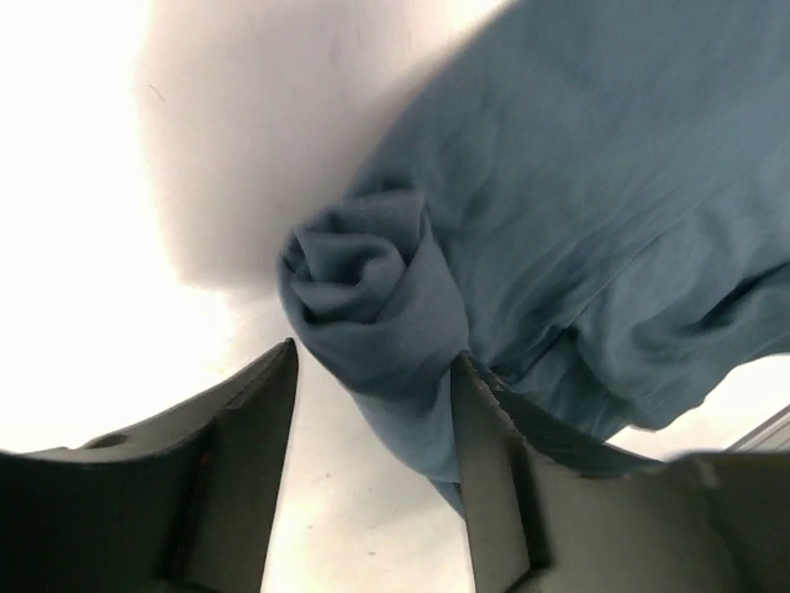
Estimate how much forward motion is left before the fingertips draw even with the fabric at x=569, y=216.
The fabric at x=569, y=216: 5.7 centimeters.

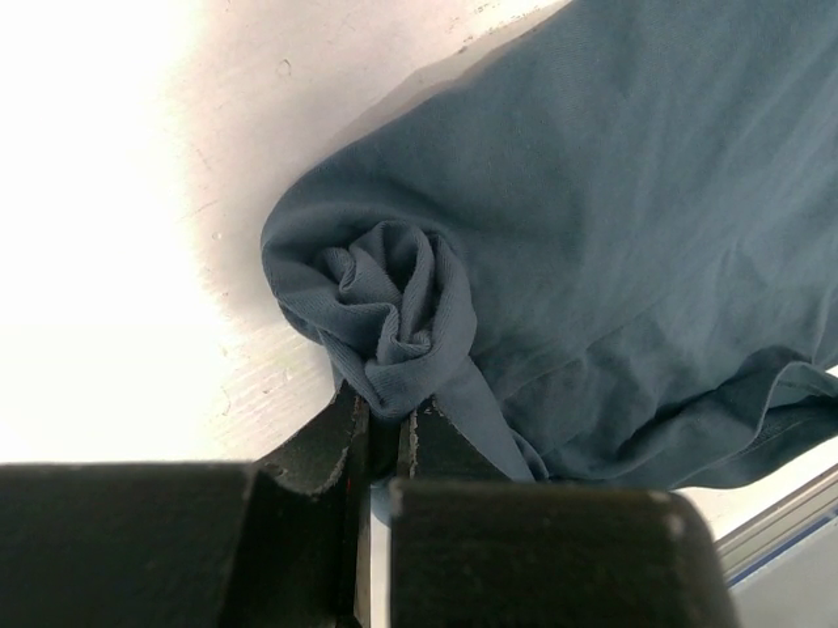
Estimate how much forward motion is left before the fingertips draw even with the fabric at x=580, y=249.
The fabric at x=580, y=249: 5.0 centimeters.

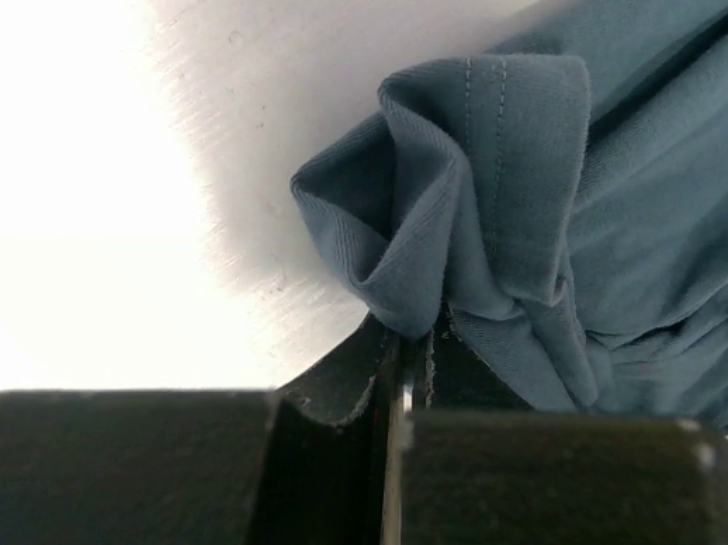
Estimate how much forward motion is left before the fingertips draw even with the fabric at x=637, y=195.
The fabric at x=637, y=195: 2.2 centimeters.

